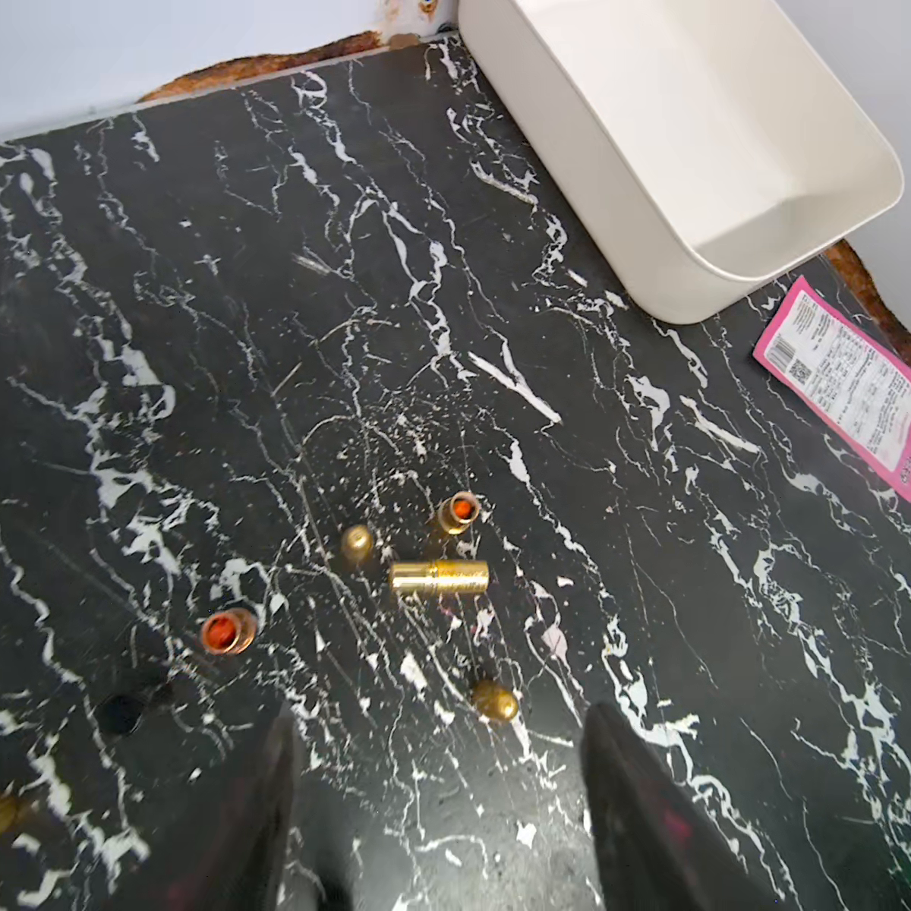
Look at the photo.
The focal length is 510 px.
How far ahead along the tool axis is the uncapped lipstick at x=457, y=513 from the TCP? In centimetres, please. Roughly is fine. 17 centimetres
If the gripper were to line up with the gold cap at x=494, y=700, would it shift left or right? right
Depth of the gold cap at x=494, y=700 from the viewer? In centimetres, please. Roughly is fine. 27 centimetres
